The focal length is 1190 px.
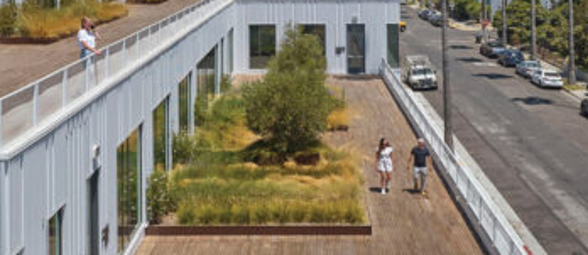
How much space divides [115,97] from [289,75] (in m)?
15.7

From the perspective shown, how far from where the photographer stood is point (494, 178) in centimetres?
4706

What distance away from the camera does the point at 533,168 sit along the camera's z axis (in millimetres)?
49459

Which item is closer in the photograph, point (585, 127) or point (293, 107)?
point (293, 107)

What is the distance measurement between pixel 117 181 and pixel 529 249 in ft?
58.0

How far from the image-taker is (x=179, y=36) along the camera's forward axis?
104ft

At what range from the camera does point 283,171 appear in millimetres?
32627

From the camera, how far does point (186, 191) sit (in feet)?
88.1

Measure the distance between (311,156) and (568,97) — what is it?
1638 inches

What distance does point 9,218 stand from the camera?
13.3 meters

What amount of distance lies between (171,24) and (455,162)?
7.98 m

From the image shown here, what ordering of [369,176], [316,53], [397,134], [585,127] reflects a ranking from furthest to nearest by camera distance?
1. [585,127]
2. [316,53]
3. [397,134]
4. [369,176]

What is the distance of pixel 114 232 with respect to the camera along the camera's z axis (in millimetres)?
20900

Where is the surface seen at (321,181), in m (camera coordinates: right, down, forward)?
(0.71, 1.39, 30.76)

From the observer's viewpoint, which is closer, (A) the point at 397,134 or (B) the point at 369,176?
(B) the point at 369,176

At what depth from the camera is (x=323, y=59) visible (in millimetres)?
51928

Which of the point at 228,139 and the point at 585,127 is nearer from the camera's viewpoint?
the point at 228,139

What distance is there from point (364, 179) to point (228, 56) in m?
24.2

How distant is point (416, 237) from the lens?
2494cm

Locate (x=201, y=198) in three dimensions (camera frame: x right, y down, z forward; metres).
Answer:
(-2.04, 1.57, 26.34)

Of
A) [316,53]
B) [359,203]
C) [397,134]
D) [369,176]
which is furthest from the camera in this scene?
[316,53]

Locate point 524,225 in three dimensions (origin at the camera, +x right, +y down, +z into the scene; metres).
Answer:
(7.45, 3.18, 39.11)

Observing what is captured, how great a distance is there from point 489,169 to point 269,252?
26226 millimetres
